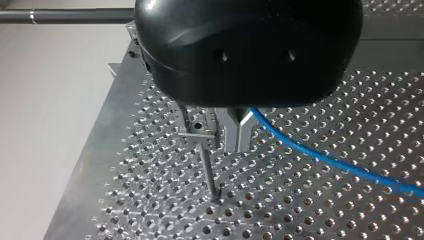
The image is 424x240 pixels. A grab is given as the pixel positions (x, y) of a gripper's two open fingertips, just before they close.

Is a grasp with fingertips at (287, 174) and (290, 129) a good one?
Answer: No

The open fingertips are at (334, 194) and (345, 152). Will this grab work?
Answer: Yes

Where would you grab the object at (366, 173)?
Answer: [[336, 195], [342, 151]]

